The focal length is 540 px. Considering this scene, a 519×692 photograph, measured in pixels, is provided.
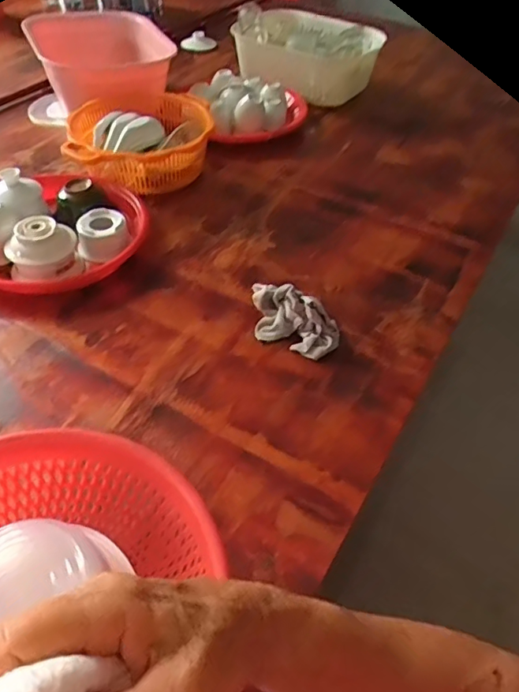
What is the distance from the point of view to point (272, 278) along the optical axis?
72.4 cm

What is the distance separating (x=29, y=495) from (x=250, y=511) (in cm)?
18.3

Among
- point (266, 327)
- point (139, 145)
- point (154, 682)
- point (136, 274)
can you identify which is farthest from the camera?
point (139, 145)

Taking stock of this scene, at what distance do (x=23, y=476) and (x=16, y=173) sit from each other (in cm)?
45.8

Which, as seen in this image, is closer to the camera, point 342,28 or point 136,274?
point 136,274

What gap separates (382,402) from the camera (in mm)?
565

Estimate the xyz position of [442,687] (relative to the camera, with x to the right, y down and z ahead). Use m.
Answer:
(0.092, 0.172, 0.274)

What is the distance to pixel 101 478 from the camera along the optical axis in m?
0.434

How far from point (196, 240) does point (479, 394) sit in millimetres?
602

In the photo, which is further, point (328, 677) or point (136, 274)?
point (136, 274)

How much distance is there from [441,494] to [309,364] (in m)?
0.204

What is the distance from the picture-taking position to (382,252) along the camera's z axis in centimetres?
75.2

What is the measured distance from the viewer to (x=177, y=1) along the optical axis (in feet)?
4.760

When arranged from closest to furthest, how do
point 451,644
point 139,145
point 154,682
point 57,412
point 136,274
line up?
point 154,682 → point 451,644 → point 57,412 → point 136,274 → point 139,145

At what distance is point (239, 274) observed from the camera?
698 mm

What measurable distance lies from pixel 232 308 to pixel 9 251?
275mm

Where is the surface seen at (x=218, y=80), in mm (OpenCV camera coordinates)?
(-77, -495, 1010)

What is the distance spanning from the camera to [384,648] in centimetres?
27.4

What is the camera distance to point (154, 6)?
1.411 meters

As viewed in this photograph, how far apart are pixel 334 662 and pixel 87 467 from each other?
0.817 feet

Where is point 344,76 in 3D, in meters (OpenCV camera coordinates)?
(0.160, -0.507, 1.021)

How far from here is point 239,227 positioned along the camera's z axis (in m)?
0.762

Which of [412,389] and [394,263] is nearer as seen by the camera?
[412,389]
